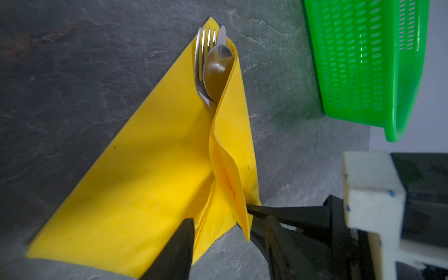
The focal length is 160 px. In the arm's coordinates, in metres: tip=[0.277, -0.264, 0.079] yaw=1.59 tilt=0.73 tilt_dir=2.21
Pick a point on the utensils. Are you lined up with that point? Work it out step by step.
Utensils: pixel (210, 65)
Going straight down, the gripper lands at: (184, 193)
Gap right in the image ≈ 0.020 m
Gap up in the image ≈ 0.107 m
Image right, in the arm's axes = (cos(yaw), sin(yaw)) = (cos(1.59), sin(1.59)) = (-0.019, 1.000)
Image up, in the arm's axes = (-sin(yaw), cos(yaw)) = (-1.000, -0.019)
Move = gap right * image right + gap up * image up = 0.020 * (-0.019, 1.000) + 0.107 * (-1.000, -0.019) = (-0.107, 0.018) m
Target = tip + move = (0.277, -0.264) + (-0.107, 0.018) = (0.170, -0.246) m
Length of the move = sqrt((-0.107)^2 + 0.018^2) = 0.109 m
Lined up (within 0.02 m)? 0.109 >= 0.02, so no
